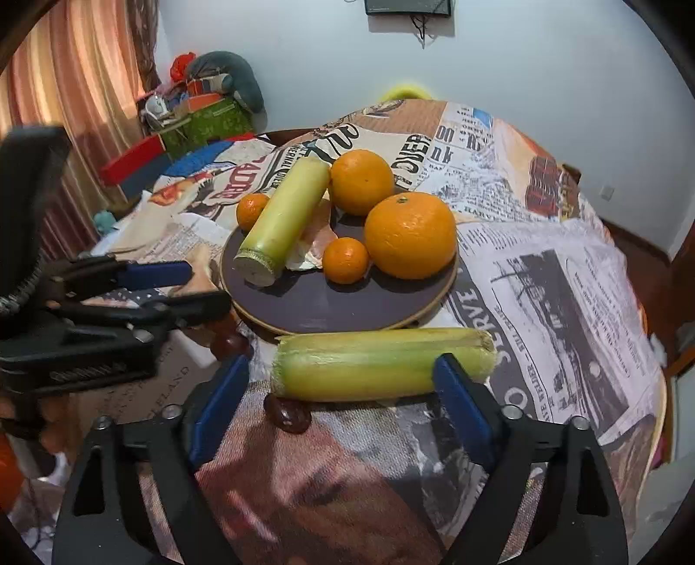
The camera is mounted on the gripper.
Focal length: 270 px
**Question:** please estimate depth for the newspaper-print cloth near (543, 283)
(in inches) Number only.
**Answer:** 7.1

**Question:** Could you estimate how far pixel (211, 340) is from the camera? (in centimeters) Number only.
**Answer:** 16.0

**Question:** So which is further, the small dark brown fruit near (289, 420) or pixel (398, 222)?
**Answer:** pixel (398, 222)

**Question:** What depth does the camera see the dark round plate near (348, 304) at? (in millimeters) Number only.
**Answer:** 185

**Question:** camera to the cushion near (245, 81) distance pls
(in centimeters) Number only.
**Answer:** 115.4

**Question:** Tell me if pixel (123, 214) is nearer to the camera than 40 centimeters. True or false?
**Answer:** False.

